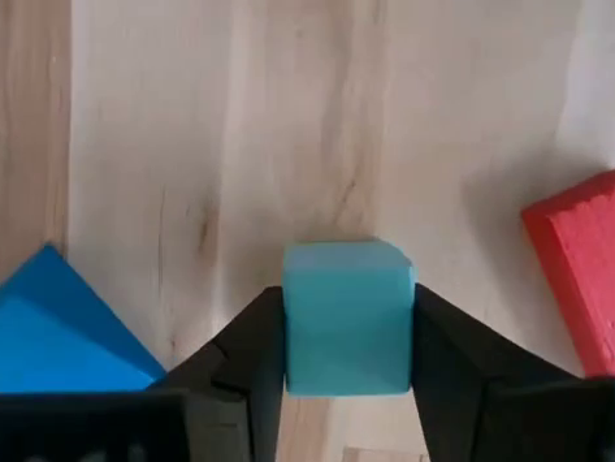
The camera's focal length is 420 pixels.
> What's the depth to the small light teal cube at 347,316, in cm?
9.2 centimetres
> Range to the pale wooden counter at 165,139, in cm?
11.8 centimetres
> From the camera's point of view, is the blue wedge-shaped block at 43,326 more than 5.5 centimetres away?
Yep
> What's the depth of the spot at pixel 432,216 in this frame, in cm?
12.0 centimetres
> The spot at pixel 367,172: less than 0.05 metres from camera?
Nope
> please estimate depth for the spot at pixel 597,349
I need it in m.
0.113 metres
